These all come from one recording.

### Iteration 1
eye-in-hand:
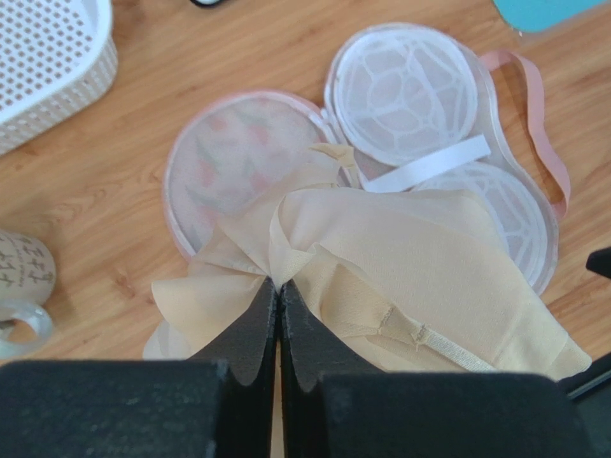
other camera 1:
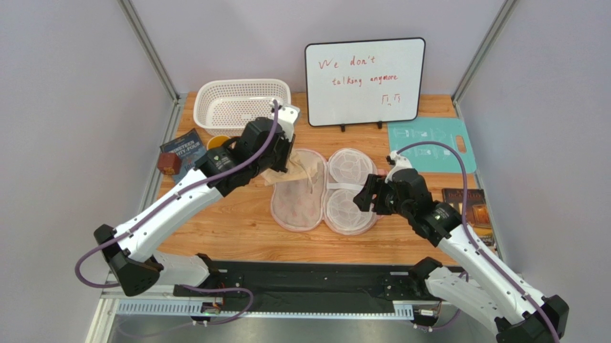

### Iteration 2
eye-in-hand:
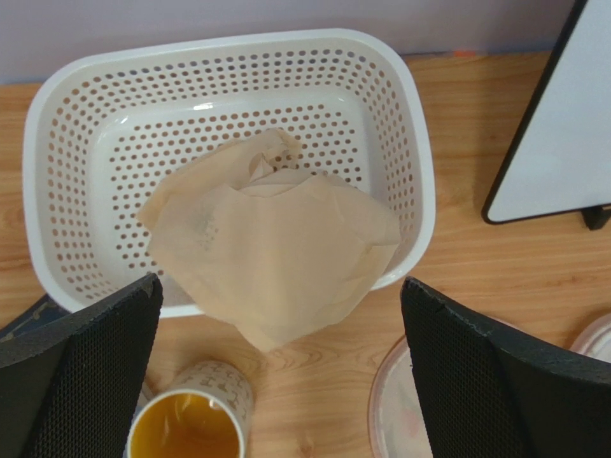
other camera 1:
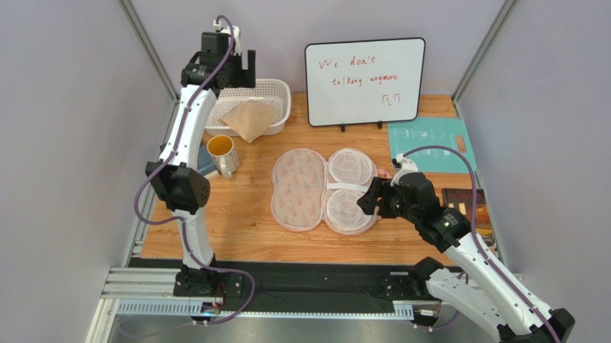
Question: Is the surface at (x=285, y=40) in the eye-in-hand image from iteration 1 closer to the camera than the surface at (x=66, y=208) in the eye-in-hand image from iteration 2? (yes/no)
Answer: No

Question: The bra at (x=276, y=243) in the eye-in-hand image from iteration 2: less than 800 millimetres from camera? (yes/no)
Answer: Yes

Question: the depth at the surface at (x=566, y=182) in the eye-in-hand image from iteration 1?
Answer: 447 millimetres

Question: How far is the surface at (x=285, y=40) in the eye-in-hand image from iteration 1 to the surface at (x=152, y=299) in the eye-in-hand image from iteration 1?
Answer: 312 millimetres

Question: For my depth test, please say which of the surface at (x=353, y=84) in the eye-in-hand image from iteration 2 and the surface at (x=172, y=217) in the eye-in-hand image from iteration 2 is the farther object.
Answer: The surface at (x=353, y=84) in the eye-in-hand image from iteration 2

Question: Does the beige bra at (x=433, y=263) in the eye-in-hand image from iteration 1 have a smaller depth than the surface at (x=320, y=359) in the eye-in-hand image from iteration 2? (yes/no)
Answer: Yes

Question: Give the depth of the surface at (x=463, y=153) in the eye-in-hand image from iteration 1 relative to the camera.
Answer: 438 millimetres

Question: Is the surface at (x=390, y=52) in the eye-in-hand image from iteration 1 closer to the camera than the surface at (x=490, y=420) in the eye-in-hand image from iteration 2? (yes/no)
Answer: No

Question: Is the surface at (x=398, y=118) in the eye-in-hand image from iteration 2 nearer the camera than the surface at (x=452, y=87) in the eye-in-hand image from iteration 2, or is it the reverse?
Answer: The surface at (x=398, y=118) in the eye-in-hand image from iteration 2

